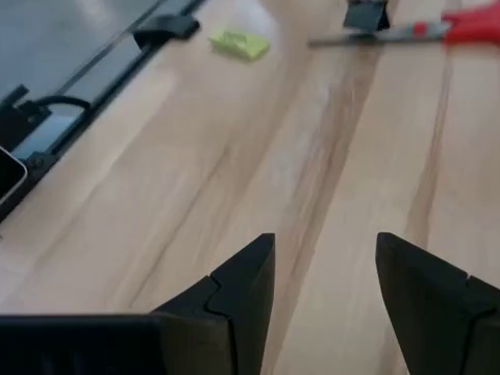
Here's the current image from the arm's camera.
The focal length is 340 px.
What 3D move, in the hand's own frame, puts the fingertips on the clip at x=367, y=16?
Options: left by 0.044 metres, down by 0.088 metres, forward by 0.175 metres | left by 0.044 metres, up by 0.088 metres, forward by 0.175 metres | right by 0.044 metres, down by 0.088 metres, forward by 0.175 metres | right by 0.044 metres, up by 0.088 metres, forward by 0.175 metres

right by 0.044 metres, up by 0.088 metres, forward by 0.175 metres

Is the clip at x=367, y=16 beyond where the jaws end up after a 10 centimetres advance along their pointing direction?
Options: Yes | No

Yes

